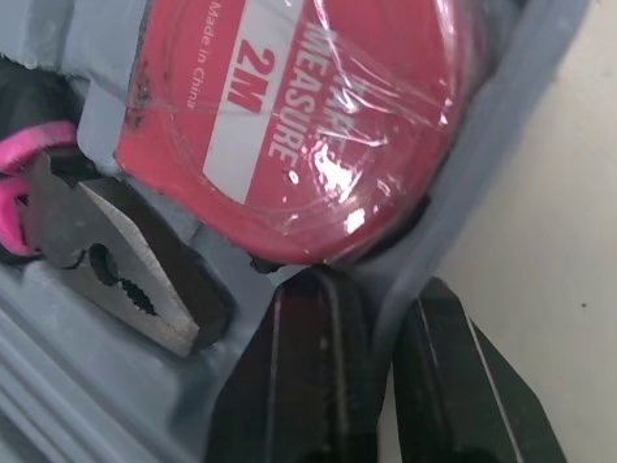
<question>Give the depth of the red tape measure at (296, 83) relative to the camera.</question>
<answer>Roughly 7.4 cm.</answer>
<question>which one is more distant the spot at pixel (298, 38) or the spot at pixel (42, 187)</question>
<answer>The spot at pixel (42, 187).</answer>
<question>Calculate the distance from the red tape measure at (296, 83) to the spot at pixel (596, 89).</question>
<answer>Roughly 5.4 cm.</answer>
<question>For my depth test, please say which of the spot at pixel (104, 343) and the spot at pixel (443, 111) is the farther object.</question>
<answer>The spot at pixel (104, 343).</answer>
